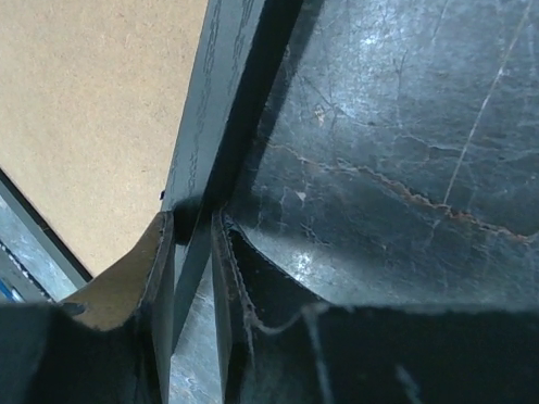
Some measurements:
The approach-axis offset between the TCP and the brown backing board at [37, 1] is 7.1 centimeters.
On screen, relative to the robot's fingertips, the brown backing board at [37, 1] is higher.
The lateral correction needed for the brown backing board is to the left.
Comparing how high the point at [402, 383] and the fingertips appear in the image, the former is lower.
